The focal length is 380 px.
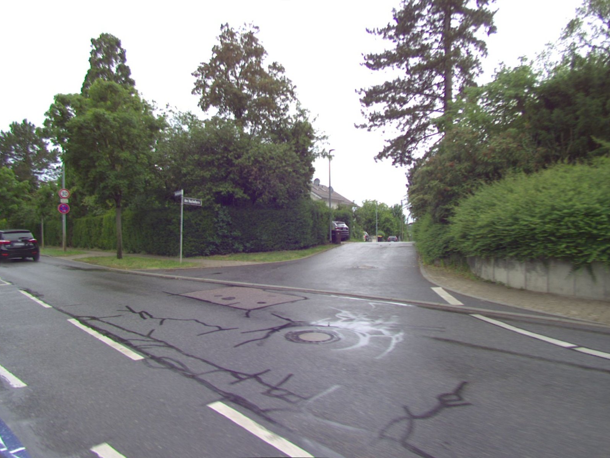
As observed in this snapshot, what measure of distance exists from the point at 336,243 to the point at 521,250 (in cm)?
1677

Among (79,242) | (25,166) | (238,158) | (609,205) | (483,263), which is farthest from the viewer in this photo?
(25,166)

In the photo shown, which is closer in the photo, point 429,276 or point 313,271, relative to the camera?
point 429,276

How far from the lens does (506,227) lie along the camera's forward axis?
9.38 meters

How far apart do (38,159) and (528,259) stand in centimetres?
4504

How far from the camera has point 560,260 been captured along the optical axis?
27.5 feet

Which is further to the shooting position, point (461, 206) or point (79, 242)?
point (79, 242)

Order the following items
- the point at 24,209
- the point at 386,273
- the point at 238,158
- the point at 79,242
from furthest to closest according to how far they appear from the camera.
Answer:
the point at 24,209 > the point at 79,242 > the point at 238,158 > the point at 386,273

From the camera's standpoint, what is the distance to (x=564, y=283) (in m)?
8.32

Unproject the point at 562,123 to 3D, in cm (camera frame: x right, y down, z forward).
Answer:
(792, -314, 1209)

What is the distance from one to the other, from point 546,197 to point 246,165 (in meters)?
12.4

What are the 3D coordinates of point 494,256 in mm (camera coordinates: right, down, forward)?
(4846, 681, 9991)

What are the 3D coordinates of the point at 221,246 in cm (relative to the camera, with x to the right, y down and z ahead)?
(-408, 81, 1833)

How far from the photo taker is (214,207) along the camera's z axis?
18.1m

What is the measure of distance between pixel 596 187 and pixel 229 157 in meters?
14.1

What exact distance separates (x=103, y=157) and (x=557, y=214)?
1586cm

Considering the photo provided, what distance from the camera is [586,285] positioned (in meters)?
8.02

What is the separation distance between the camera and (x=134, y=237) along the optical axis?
70.2 ft

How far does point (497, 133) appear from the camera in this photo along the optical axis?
1343cm

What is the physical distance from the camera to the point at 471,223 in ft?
35.5

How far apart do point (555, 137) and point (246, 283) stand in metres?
10.4

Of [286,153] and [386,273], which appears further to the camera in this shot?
[286,153]

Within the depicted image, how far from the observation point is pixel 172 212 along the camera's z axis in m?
19.2
